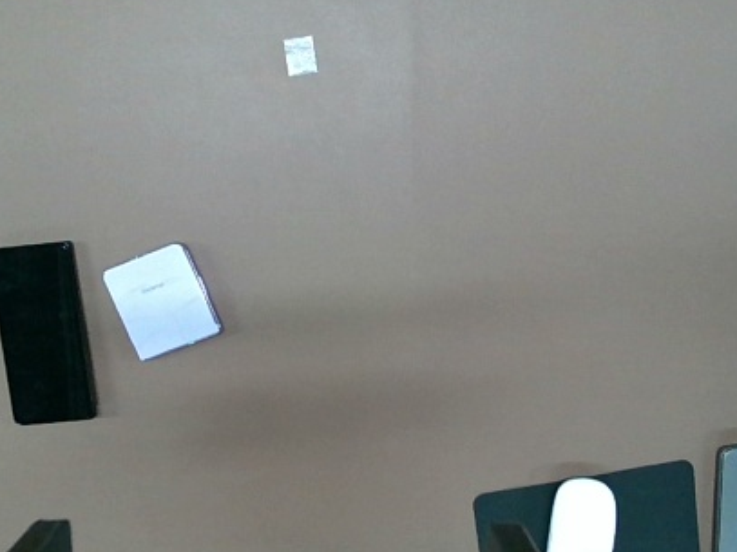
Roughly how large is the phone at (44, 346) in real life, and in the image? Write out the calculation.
Real span ≈ 15.5 cm
Edges: (29, 245), (56, 420)
Apparent span = √((56 - 29)² + (420 - 245)²) = 177 px
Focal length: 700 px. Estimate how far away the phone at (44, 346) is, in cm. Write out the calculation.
Depth = focal length × real span / apparent span = 700 × 15.5 / 177 = 61.3 cm
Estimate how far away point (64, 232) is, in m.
0.597
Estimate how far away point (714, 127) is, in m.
0.594
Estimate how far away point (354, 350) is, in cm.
61.9
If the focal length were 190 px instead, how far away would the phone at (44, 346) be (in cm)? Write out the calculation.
Depth = focal length × real span / apparent span = 190 × 15.5 / 177 = 16.6 cm
